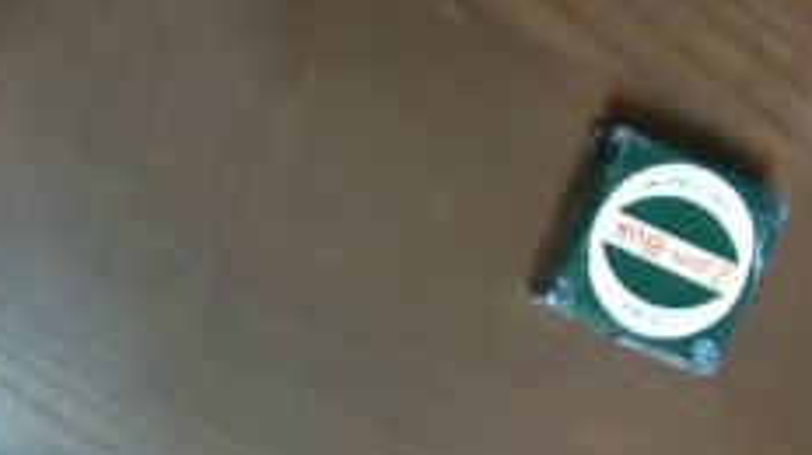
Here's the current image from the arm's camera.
[request] Compared with 10 centimeters, is the round label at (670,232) wider?
[reply] no
[request] With the wrist camera held in place, toward which side should the round label be moved to centre it horizontally in the image?
[reply] left
